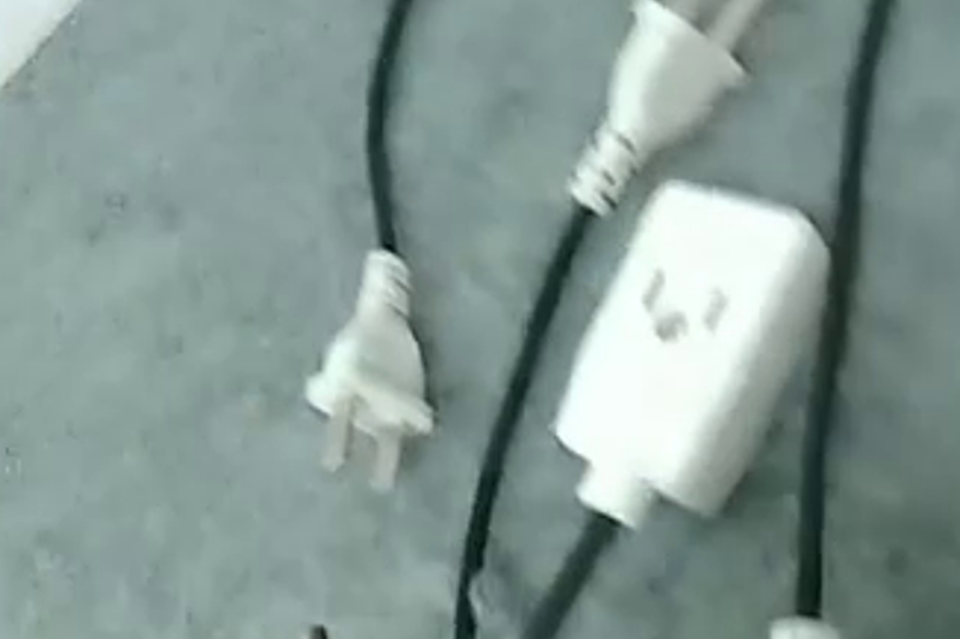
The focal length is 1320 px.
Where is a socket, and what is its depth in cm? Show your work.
Location: (690, 348)
Edge pixels: (633, 479), (764, 205)
Size in pixels = sqrt((764 - 633)**2 + (479 - 205)**2) = 304 px
Physical size ~ 5.0 cm
Distance = focal length * physical size / size in pixels = 1320 * 5.0 / 304 = 21.7 cm
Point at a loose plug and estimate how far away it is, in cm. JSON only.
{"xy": [369, 363], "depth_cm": 26.3}
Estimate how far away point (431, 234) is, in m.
0.292
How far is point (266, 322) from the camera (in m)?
0.310
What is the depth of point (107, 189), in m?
0.367
